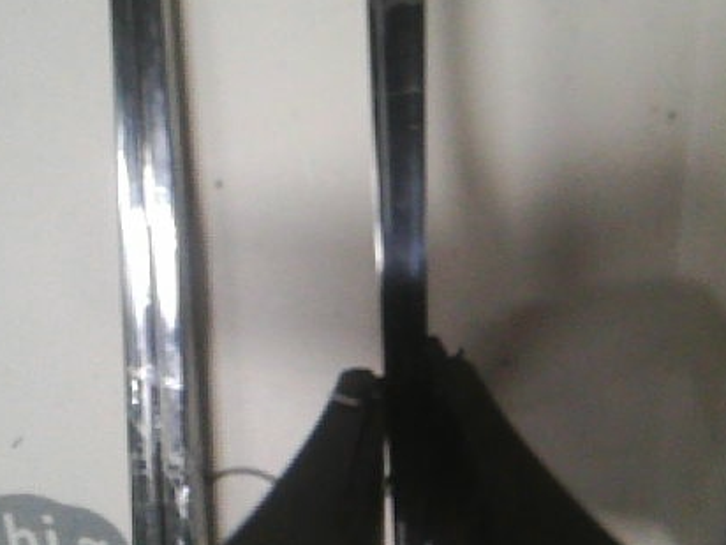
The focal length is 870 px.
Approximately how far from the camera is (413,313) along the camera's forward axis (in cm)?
11.4

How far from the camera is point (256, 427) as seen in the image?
147mm

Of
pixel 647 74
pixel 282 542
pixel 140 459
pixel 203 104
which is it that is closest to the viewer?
pixel 282 542

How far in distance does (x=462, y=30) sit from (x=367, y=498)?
66 mm

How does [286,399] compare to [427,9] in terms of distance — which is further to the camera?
[286,399]

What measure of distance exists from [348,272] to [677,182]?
50mm

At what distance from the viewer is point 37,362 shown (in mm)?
157

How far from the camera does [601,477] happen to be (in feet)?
0.430

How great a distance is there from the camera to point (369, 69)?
122 mm

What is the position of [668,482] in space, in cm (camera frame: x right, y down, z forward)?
(4.4, 3.0, 12.8)

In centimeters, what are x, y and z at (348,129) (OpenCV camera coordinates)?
(-0.2, -2.1, 12.8)

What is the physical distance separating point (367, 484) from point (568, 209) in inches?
2.13

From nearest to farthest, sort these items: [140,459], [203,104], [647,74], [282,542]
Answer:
[282,542] < [647,74] < [203,104] < [140,459]

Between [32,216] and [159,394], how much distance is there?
37mm

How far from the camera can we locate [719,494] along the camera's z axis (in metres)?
0.127

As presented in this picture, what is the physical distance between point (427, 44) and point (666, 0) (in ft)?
0.107

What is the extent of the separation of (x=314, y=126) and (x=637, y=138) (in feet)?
0.153

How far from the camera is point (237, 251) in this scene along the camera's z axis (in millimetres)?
139

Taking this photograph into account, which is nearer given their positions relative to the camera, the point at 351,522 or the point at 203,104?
the point at 351,522

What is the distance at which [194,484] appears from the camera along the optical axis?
0.505ft

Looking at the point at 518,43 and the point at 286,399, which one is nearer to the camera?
the point at 518,43

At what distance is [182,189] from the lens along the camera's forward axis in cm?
13.9

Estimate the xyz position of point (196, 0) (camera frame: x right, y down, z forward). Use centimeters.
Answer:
(-2.5, -4.1, 12.9)
